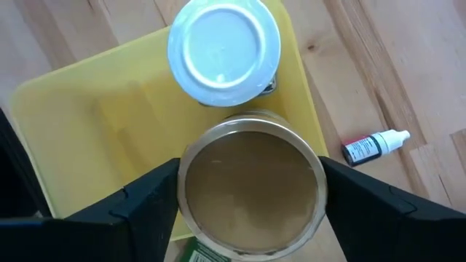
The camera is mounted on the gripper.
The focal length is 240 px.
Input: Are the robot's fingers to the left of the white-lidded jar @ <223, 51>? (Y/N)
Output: N.
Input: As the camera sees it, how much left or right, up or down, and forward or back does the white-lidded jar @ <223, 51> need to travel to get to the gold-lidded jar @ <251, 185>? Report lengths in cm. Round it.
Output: right 1, down 5, back 0
